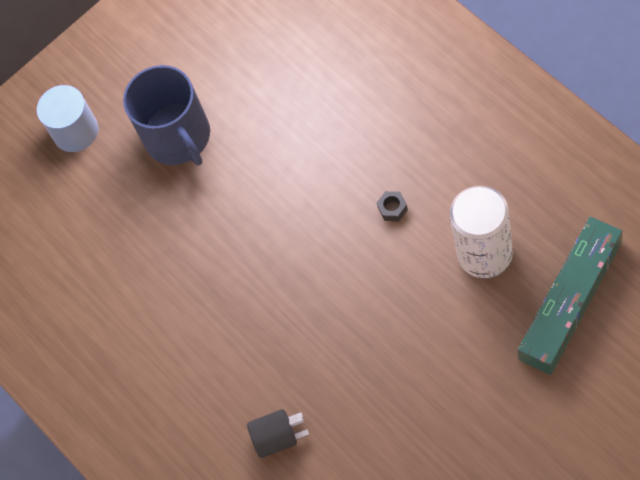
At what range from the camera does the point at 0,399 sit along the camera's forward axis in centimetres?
280.1

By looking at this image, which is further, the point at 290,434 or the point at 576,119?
the point at 576,119

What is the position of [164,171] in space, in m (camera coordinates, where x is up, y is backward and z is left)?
(0.086, -2.002, 0.196)

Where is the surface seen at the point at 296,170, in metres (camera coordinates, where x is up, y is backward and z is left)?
(0.086, -1.975, 0.029)

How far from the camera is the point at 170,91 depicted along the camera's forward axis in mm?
2004

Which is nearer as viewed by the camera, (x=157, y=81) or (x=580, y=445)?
(x=580, y=445)

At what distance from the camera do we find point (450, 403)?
182.3 centimetres

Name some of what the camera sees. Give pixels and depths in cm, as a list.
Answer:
- charger (275, 432): 179.7 cm
- mug (163, 105): 203.0 cm

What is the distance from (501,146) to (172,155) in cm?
40.7

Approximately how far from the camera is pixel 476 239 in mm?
1774

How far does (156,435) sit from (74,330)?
0.175m

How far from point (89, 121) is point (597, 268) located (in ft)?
2.169

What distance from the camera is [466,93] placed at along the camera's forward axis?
1983 mm

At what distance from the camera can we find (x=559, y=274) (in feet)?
5.999

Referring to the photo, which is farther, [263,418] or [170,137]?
[170,137]

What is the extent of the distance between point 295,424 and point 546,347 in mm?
298

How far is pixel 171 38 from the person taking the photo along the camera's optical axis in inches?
81.94

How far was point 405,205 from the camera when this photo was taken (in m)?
1.914
